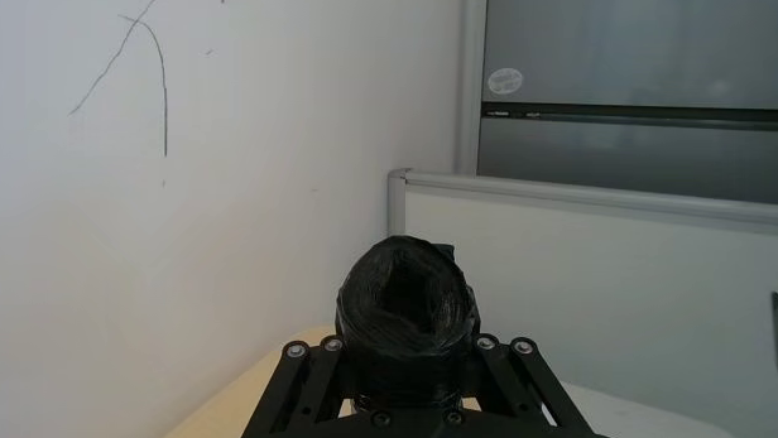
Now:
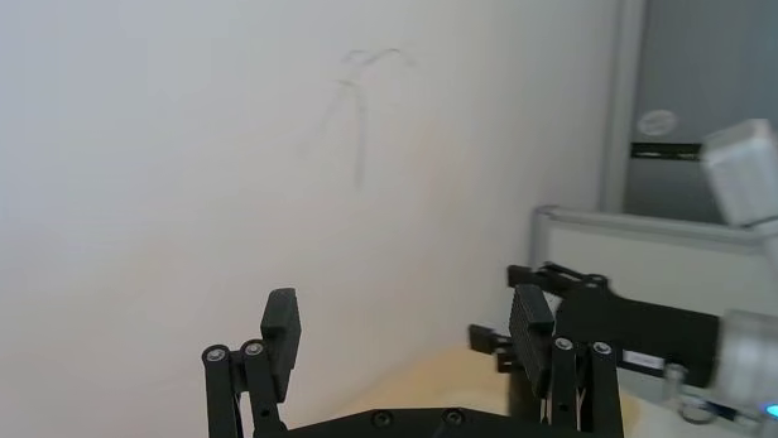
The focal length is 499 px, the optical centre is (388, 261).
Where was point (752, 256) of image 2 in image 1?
[593, 213]
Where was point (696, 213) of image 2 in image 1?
[543, 172]
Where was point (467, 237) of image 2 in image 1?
[316, 208]
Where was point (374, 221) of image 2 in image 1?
[195, 196]
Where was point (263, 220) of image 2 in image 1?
[24, 204]
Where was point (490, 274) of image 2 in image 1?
[345, 246]
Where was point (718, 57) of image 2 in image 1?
[557, 16]
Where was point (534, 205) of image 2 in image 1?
[388, 168]
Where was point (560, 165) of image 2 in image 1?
[413, 126]
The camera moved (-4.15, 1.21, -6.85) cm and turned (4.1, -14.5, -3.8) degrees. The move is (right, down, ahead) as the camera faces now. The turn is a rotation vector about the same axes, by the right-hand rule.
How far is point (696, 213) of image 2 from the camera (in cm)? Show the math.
In image 1: (543, 172)
Lens distortion: small
Without the rotation = (543, 172) rotated by (-4.1, 14.5, 3.8) degrees = (700, 216)
Disparity in x = 700 - 696 = 4 px, too small to triangulate
Depth by eye ≈ 103.4 cm
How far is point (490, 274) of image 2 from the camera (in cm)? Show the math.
In image 1: (345, 246)
Lens distortion: small
Without the rotation = (345, 246) rotated by (-4.1, 14.5, 3.8) degrees = (472, 283)
Disparity in x = 472 - 490 = -18 px
Pixels from centre = 472 - 388 = 84 px
Depth = (focal length * move right - pixels from centre * move ahead) / disparity = (499 * (-4.15) - 84 * (-6.85)) / (-18) = (-2070.85 - (-575.4)) / (-18) = -1495.45 / (-18) = 83.1 cm
